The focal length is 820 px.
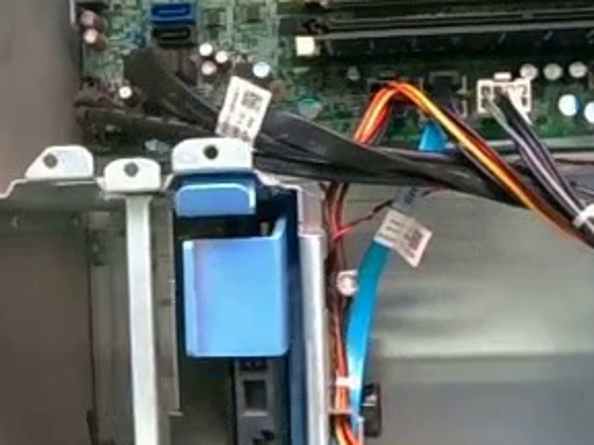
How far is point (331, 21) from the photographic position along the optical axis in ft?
1.023

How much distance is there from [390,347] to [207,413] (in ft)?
0.529

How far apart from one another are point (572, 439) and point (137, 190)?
0.230 m

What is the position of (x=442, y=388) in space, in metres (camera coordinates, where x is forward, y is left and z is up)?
(0.333, -0.060, -0.068)

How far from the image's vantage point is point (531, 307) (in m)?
0.330

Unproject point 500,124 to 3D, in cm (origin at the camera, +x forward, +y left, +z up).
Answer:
(30.1, -7.5, 3.6)

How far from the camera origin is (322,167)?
0.846 ft

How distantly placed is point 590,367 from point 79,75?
23.6cm

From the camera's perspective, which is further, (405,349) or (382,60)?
(405,349)

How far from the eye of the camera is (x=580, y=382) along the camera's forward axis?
32.8 cm

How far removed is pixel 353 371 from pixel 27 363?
0.107 meters

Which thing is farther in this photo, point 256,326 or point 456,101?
point 456,101

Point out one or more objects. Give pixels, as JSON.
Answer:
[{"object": "black cables", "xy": [246, 106]}]

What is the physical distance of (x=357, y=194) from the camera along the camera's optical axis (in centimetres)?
27.7

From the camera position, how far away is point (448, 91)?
0.293 meters

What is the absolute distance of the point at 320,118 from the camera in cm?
31.9

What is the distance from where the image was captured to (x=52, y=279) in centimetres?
29.5

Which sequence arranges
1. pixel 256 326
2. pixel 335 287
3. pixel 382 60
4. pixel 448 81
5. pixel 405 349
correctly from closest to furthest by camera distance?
pixel 256 326, pixel 335 287, pixel 448 81, pixel 382 60, pixel 405 349
